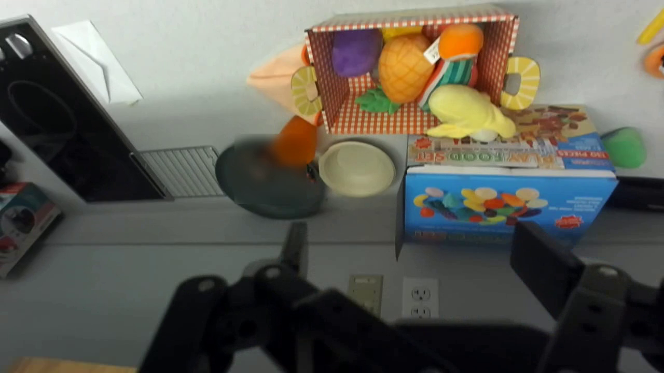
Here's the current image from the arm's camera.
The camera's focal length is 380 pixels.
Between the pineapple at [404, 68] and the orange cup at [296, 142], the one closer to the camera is the pineapple.
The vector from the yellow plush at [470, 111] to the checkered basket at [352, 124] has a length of 19.8 cm.
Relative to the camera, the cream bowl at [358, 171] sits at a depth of 83.8 cm.
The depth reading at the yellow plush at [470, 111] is 51.1 cm.
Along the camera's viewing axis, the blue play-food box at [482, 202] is 60.1 cm out.
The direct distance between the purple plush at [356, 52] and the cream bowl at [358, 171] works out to 32.5 cm.
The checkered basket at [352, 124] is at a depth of 63.8 cm.
